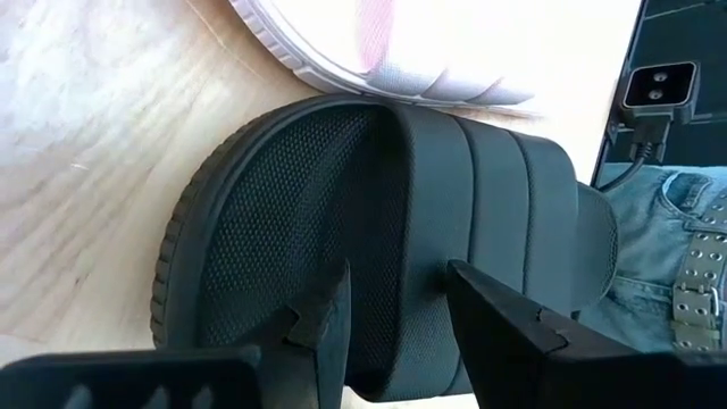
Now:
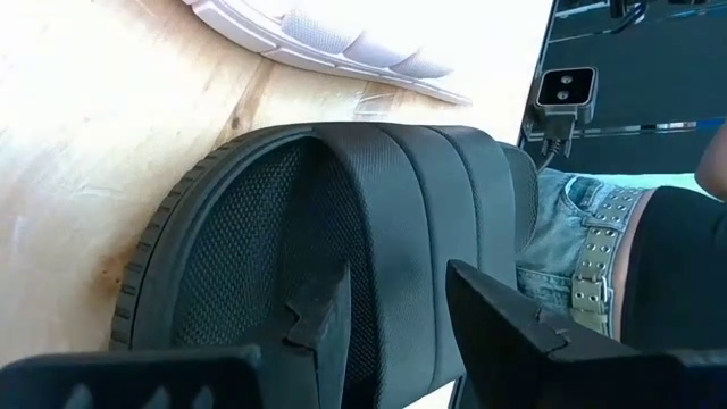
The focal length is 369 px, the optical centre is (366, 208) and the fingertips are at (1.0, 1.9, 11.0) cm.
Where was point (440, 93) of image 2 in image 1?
[514, 112]
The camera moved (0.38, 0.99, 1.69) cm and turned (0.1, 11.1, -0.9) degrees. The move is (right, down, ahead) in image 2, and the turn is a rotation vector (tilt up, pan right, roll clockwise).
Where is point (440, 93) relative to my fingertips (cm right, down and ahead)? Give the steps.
Same point in image 1: (514, 112)
Lens distortion: small
Corrected for the turn = (514, 112) rotated by (-0.1, -11.1, 0.9) degrees = (437, 120)
Shift in y = 120 - 93 = 27 px
Pixels from centre = 120 - 208 = -88 px
Depth = (focal length * move down - pixels from centre * move ahead) / shift = (369 * 0.99 - (-88) * 1.69) / 27 = (365.31 - (-148.72)) / 27 = 514.03 / 27 = 19.0 cm
Right of the camera = (x - centre x) * depth / focal length = (440 - 366) * 19.0 / 369 = 3.8 cm
Down from the camera = (y - centre y) * depth / focal length = (93 - 208) * 19.0 / 369 = -5.9 cm
Offset = (right, down, depth) - fingertips = (3.8, -5.9, 19.0) - (1.0, 1.9, 11.0) = (2.8, -7.8, 8.0) cm
Between the fingers? no
